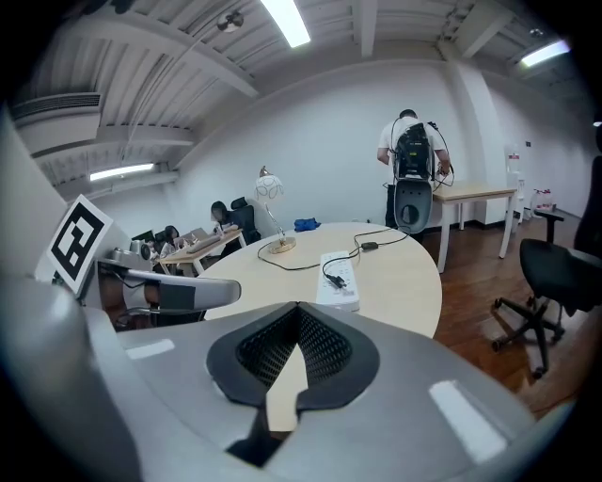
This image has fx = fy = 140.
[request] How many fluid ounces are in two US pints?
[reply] 32 fluid ounces
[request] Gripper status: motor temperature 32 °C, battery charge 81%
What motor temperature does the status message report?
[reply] The motor temperature is reported as 32 °C.
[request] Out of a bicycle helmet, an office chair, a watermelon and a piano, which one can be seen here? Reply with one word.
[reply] Chair
[request] Which is nearest the camera out of the spot at 294,136 and the strip at 344,299?
[reply] the strip at 344,299
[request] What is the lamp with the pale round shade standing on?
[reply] The round-edged light wood table
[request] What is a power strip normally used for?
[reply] Plugging in several electrical devices
